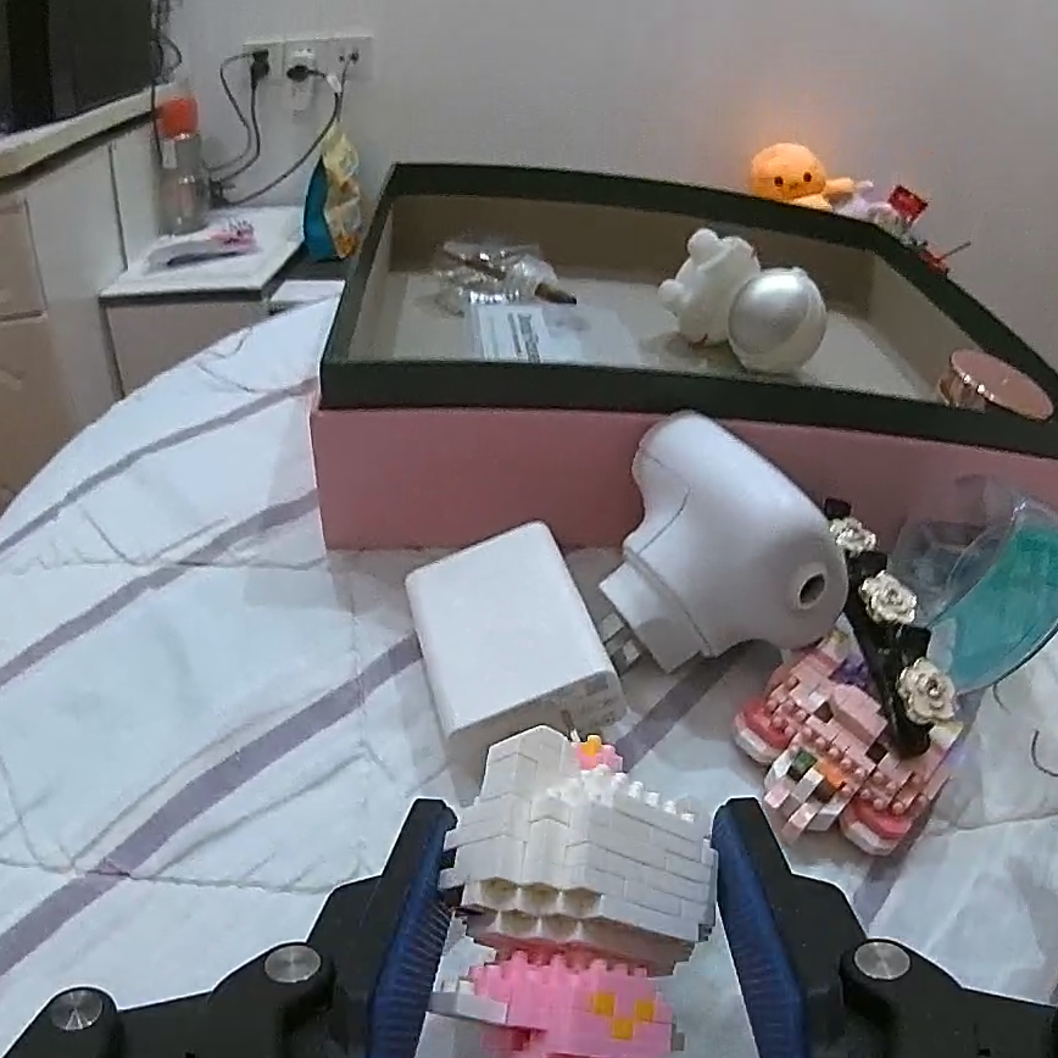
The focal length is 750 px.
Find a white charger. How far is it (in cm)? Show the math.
Location: (512, 649)
Edge pixels: (424, 669), (590, 618)
Size in pixels = sqrt((590 - 424)**2 + (669 - 618)**2) = 174 px
Real size ~ 3.9 cm
Distance = focal length * real size / size in pixels = 750 * 3.9 / 174 = 16.8 cm
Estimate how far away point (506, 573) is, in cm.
17.8
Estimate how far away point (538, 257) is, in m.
0.32
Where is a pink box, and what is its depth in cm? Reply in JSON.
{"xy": [463, 460], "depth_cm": 19.6}
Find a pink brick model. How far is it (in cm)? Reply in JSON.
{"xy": [847, 746], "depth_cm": 16.2}
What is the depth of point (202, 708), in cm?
16.5
